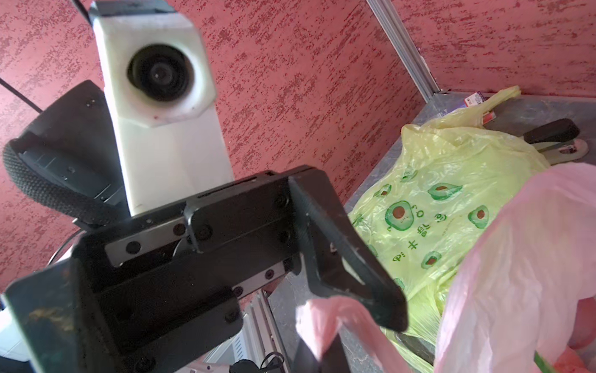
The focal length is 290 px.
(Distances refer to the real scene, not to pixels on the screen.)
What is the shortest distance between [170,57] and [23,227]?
0.715 meters

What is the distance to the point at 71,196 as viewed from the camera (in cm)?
18.0

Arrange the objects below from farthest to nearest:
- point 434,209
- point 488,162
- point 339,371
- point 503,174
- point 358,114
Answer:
1. point 358,114
2. point 434,209
3. point 488,162
4. point 503,174
5. point 339,371

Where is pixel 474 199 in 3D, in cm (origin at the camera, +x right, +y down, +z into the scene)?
(30.3, 1.9, 47.2)

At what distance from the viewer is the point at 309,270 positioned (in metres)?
0.162

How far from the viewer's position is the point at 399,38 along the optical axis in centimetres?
72.2

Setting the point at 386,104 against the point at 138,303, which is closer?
the point at 138,303

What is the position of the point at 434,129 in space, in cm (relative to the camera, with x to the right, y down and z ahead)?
(27.3, -10.7, 55.4)

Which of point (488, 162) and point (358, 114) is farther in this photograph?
point (358, 114)

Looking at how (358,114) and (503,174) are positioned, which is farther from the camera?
(358,114)

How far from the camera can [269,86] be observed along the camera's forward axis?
2.201 ft

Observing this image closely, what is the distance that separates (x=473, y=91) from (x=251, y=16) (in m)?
0.571

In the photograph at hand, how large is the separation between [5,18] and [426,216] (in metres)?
0.805

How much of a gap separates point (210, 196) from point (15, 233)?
689mm

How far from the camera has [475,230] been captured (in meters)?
0.436

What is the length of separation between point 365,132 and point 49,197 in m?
0.719

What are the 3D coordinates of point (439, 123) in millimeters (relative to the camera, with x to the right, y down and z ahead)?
(308, -128, 600)

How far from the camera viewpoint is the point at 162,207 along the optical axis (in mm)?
142

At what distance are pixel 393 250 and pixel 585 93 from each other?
1.437ft

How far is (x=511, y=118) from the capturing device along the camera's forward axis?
559 mm

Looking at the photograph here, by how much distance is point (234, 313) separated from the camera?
0.148 meters

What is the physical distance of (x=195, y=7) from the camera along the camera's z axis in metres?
0.577

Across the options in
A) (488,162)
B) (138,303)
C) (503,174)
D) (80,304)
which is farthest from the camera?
(488,162)
